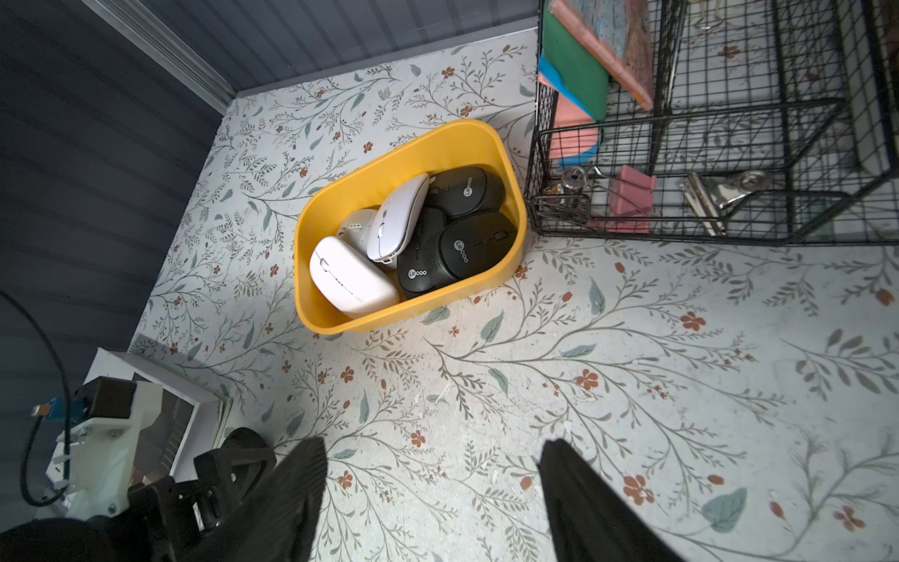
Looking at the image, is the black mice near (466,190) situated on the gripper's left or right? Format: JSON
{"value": "right"}

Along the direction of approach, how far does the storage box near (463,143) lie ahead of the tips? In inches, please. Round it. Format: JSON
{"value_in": 12}

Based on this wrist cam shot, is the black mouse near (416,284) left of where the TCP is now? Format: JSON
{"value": true}

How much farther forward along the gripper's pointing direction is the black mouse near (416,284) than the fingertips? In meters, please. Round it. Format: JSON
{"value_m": 0.22}

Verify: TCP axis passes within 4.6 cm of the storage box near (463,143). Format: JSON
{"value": false}

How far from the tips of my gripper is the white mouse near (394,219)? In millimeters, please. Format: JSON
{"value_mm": 240}

